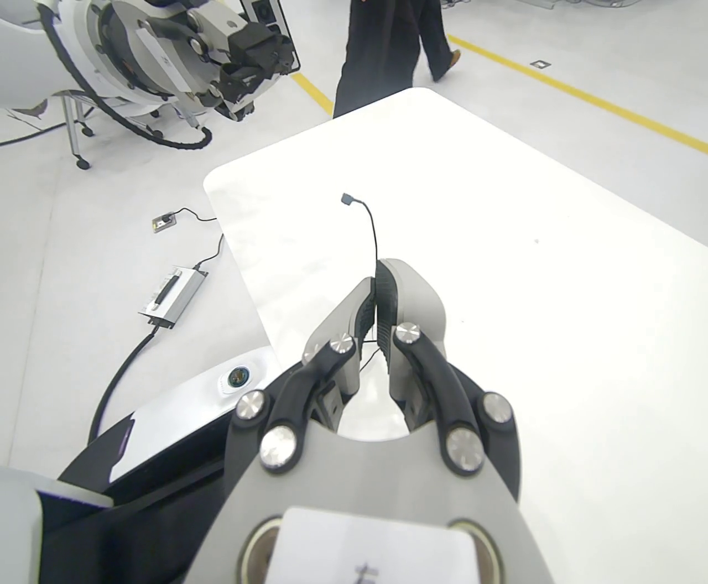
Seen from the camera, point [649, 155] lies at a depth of 141.5 cm.
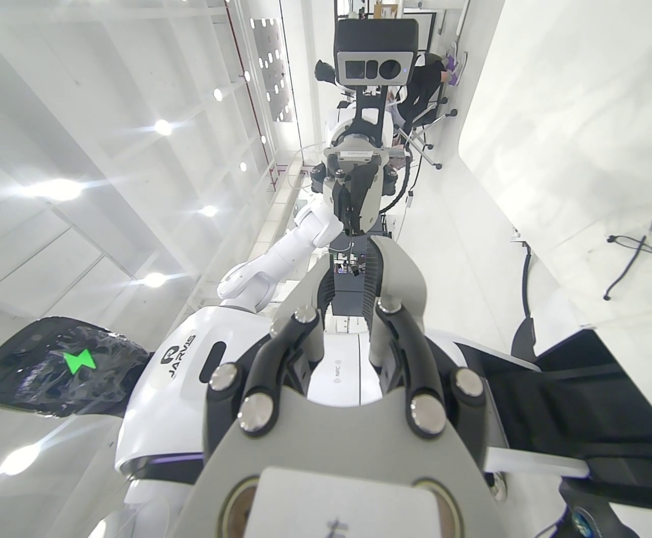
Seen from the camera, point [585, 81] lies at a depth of 27.8 cm.
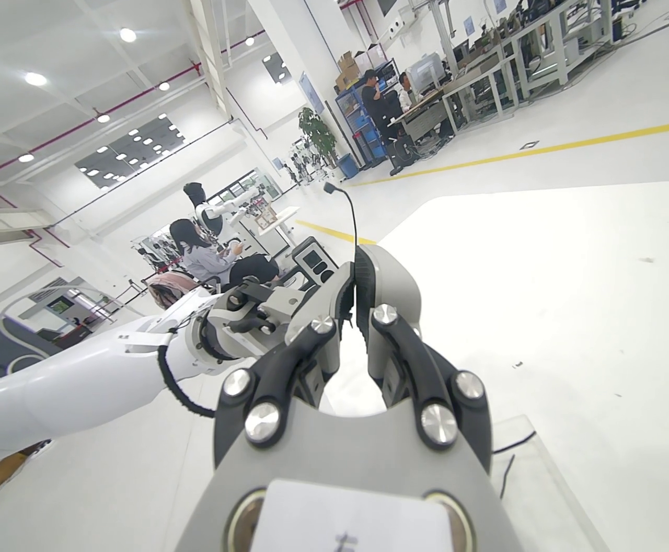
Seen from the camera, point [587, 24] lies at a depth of 275.5 cm.
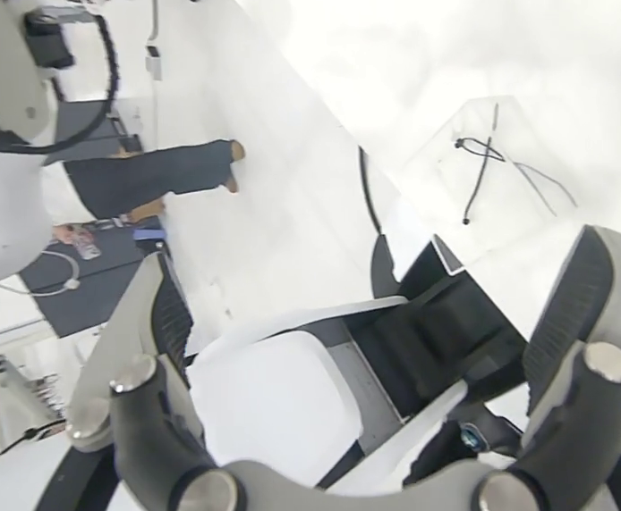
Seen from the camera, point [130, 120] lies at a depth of 443.9 cm.
